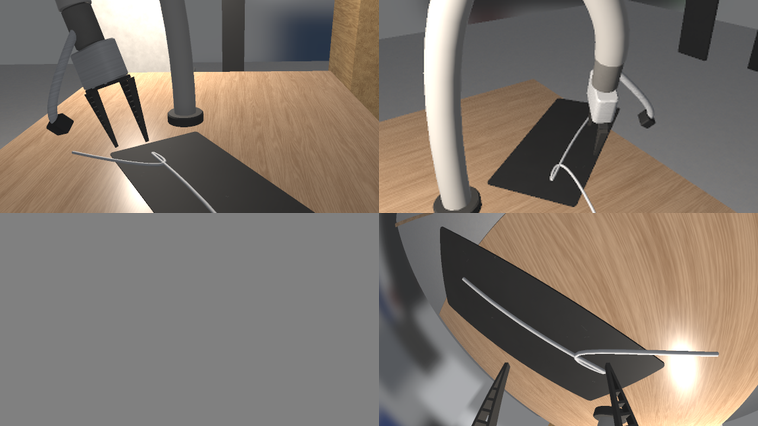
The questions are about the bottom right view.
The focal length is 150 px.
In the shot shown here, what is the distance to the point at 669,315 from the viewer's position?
0.413ft

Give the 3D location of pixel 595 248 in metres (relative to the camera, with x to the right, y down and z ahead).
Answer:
(0.024, -0.062, 0.118)

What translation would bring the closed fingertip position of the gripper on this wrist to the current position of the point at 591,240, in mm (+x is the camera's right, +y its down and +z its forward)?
(29, -105, 4)

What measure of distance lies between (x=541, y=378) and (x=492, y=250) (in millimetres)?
274

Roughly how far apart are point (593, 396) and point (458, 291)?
353 millimetres

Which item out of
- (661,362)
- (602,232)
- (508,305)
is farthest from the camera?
(508,305)

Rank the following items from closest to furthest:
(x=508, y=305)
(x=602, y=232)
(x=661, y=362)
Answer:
(x=602, y=232) → (x=661, y=362) → (x=508, y=305)

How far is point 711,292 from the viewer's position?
9.3 centimetres

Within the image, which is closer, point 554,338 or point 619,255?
point 619,255

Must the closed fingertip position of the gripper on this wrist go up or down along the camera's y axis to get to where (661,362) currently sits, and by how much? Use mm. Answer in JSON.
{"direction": "down", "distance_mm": 21}

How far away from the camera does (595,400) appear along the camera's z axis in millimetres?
296

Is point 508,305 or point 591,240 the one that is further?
point 508,305

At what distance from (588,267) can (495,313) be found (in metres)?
0.177

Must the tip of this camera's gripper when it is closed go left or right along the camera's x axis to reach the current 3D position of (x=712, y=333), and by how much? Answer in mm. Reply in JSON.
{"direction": "right", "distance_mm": 177}

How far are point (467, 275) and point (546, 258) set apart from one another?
15.7 cm

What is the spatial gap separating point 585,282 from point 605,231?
5.4 cm

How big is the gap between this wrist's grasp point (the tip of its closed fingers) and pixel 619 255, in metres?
0.106

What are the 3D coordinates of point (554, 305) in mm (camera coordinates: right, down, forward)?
(-16, -17, 170)

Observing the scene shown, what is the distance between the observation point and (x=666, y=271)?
105 millimetres

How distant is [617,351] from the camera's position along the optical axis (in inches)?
6.74

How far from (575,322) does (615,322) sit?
47 millimetres

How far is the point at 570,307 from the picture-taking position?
163 millimetres

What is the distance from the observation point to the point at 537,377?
32.0cm

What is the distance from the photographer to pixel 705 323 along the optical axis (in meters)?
0.111

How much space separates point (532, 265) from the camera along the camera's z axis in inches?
5.91

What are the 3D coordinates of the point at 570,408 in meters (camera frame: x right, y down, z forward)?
(0.004, 0.270, 0.391)
